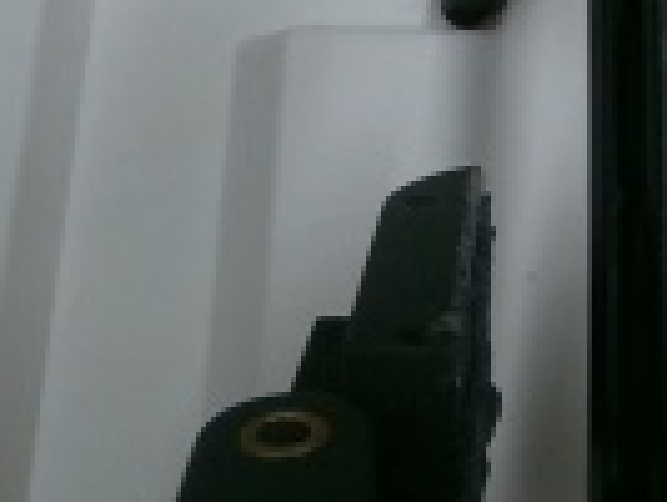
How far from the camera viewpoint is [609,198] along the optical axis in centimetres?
8.9

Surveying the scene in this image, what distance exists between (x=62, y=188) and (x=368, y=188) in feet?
0.136

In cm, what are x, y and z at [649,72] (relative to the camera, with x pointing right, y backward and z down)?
(2.7, -8.8, -1.5)

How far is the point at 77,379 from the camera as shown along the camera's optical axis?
0.145 metres

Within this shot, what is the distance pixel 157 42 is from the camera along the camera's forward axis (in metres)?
0.154

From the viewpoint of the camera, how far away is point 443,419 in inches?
3.01

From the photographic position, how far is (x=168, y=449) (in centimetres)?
13.0

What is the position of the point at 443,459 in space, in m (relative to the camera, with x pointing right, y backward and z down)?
(0.008, -0.077, 0.014)

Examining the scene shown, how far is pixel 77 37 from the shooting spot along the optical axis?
0.155 meters

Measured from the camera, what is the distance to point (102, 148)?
0.498 feet

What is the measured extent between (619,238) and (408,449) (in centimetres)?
2.6

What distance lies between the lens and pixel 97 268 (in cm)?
14.8

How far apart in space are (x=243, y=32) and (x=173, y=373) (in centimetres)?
4.7

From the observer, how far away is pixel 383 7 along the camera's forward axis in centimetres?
15.1

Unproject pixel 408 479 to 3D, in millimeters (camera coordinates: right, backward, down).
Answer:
(6, -78, 16)
